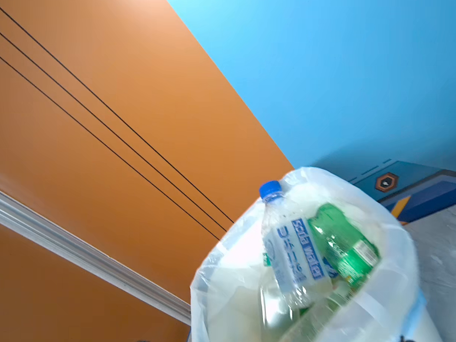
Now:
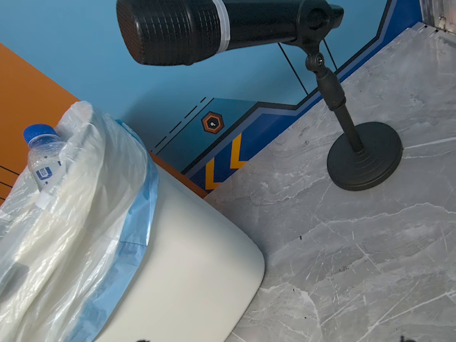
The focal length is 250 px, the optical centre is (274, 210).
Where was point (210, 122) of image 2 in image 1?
[384, 181]
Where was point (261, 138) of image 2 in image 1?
[429, 204]
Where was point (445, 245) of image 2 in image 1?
out of view
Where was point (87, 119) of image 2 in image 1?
[391, 220]
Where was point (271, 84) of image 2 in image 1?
out of view
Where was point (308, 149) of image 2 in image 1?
out of view
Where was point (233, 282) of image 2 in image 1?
out of view
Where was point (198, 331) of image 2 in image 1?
out of view
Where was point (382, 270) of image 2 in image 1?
out of view
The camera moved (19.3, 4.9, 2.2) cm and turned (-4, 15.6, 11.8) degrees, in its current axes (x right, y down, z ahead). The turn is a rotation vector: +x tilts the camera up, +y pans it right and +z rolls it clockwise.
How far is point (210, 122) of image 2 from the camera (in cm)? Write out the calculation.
Match in image 1: (384, 181)
Lens distortion: small, but non-square pixels can throw off triangulation
Depth by eye: about 51.6 cm
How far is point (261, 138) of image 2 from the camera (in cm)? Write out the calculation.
Match in image 1: (429, 204)
Lens distortion: small, but non-square pixels can throw off triangulation
Depth by eye: about 56.9 cm
